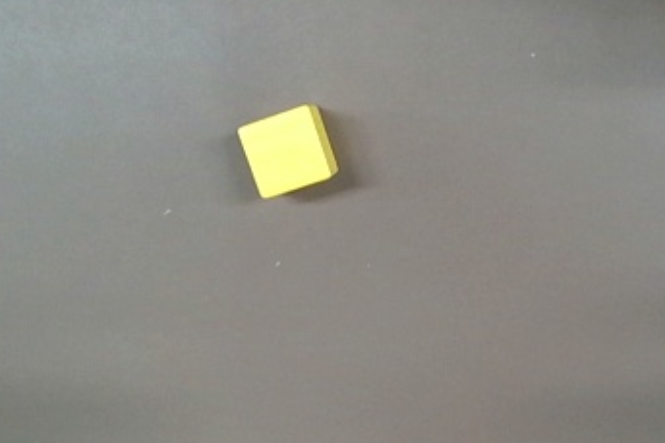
The yellow block located at [287, 147] has a width of 5 centimetres.
The camera sees the yellow block located at [287, 147] at a depth of 49 centimetres.
